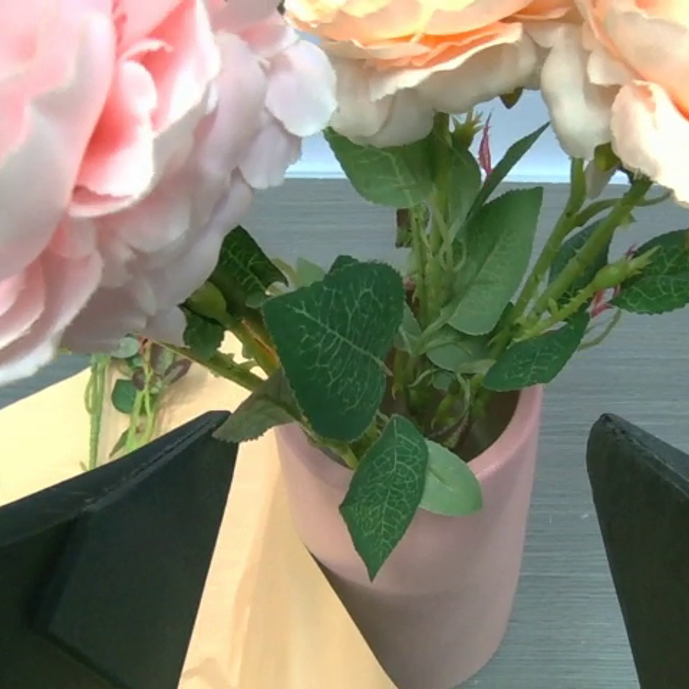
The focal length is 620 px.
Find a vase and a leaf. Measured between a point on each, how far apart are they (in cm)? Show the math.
Vase: pixel (432, 609), depth ≈ 25.0 cm
Leaf: pixel (382, 498), depth ≈ 16.4 cm
Gap across the image ≈ 6.7 cm
Depth gap = 25.0 − 16.4 = 8.6 cm
Distance = √(gap across the image² + depth gap²) = √(6.7² + 8.6²) = 10.9 cm
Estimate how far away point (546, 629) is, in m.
0.41
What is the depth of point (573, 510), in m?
0.46
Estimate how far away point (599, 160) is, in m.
0.14
